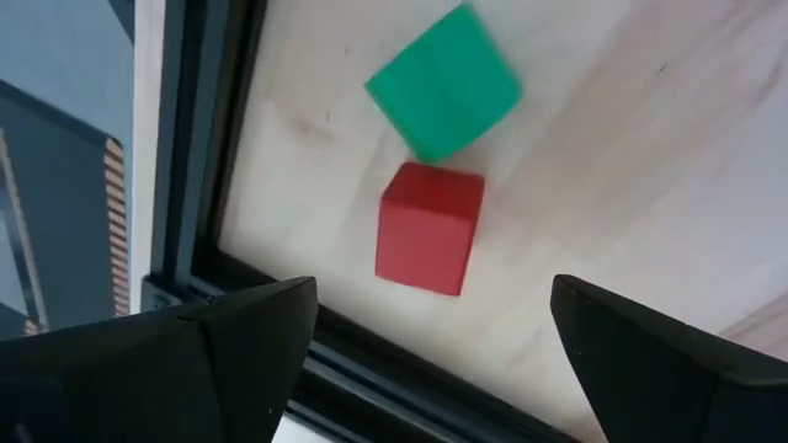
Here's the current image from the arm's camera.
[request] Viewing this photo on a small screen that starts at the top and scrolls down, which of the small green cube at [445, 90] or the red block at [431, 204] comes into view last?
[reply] the red block
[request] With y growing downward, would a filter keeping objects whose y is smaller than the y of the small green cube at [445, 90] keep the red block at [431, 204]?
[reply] no
